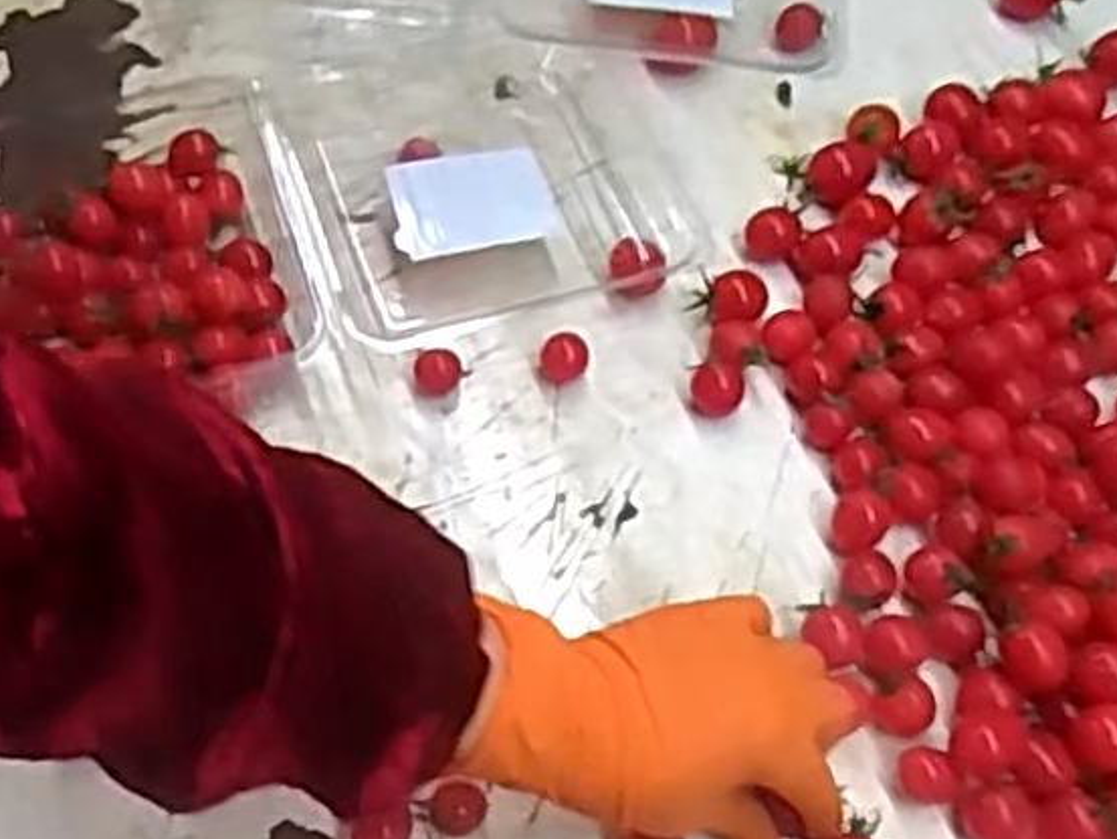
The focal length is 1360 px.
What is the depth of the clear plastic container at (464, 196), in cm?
65.8
